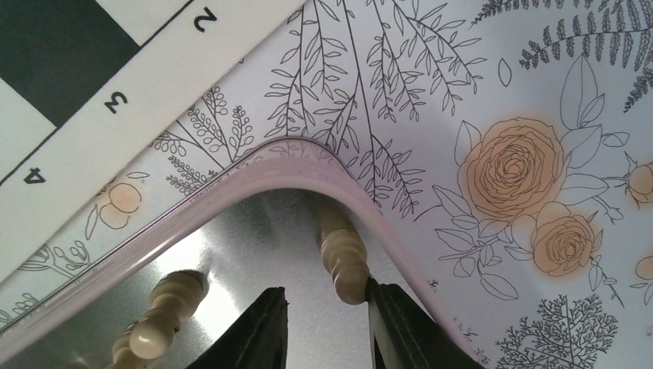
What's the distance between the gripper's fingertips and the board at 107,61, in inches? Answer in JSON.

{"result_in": 3.9}

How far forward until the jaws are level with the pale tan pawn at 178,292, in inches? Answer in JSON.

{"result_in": 0.3}

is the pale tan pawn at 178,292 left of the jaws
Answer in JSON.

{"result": true}

